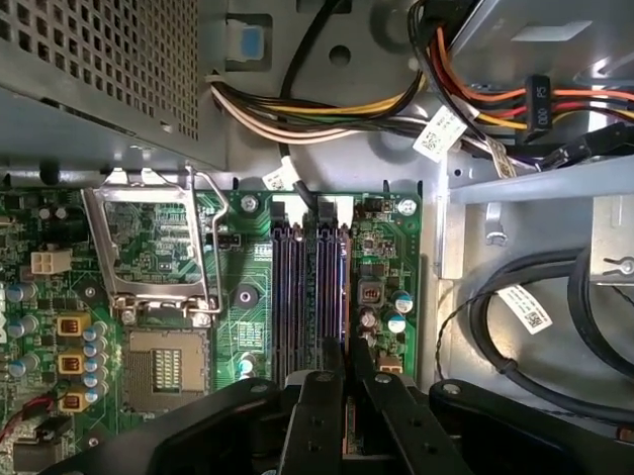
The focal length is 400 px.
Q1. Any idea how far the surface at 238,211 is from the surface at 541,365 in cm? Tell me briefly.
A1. approx 17.1cm

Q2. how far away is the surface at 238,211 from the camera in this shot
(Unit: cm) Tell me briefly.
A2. Approximately 18.5cm.

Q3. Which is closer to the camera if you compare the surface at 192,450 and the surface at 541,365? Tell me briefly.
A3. The surface at 192,450, it seems.

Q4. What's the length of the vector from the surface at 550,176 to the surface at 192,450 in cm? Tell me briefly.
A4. Straight line: 10.6cm.

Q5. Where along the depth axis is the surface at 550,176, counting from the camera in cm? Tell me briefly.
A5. About 9.6cm from the camera.

